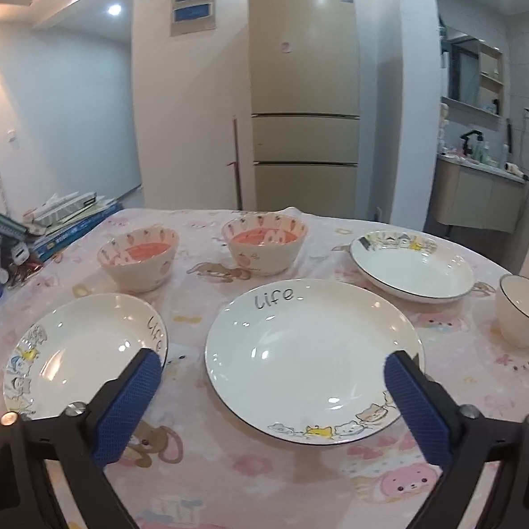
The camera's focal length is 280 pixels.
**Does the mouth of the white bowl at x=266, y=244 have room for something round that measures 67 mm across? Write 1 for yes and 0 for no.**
1

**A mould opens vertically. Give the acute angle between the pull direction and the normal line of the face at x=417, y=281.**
1°.

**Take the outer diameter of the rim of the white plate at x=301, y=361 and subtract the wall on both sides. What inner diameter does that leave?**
188 mm.

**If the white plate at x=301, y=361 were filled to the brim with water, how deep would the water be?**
26 mm.

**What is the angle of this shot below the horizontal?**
31°.

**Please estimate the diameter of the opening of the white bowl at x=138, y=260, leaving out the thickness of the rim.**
115 mm.

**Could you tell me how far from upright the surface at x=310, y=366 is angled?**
89°.

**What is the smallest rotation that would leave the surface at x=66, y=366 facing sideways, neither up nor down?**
88°.

